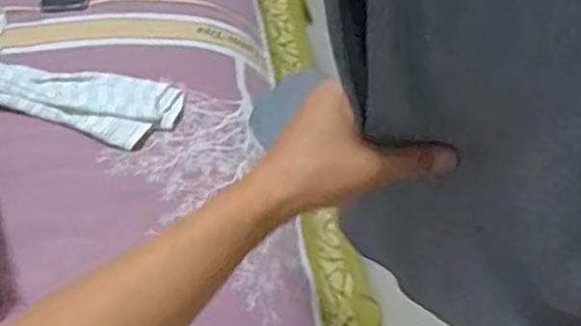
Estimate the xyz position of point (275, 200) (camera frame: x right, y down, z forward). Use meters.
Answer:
(-0.010, 0.021, 0.385)

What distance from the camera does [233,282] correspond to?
27.61 inches

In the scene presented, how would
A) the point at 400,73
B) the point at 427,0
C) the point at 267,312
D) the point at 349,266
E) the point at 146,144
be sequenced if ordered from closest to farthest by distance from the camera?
the point at 427,0, the point at 400,73, the point at 267,312, the point at 146,144, the point at 349,266

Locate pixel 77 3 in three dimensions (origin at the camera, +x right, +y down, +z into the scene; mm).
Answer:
(-352, -265, 1027)

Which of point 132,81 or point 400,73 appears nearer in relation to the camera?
point 400,73

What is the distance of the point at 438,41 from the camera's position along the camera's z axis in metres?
0.331

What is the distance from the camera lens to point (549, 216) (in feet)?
1.108

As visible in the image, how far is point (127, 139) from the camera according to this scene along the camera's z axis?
2.658 feet

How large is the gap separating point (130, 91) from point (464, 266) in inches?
20.70

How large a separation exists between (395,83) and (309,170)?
7.0cm

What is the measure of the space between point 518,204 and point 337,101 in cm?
11.3

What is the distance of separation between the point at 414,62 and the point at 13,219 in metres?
0.525

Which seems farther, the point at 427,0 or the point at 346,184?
the point at 346,184

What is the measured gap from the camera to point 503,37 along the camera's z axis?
30.0cm

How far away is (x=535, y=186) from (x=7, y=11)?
0.894 metres

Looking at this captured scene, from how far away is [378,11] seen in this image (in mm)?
336

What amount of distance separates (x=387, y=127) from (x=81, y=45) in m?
0.719

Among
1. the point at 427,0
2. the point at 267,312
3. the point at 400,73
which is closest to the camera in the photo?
the point at 427,0

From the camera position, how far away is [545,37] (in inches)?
11.23

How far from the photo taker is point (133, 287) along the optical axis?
1.148 feet

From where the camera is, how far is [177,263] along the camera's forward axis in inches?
14.21

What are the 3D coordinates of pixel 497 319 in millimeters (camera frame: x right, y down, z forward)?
(125, 96, 449)

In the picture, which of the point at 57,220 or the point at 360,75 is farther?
the point at 57,220
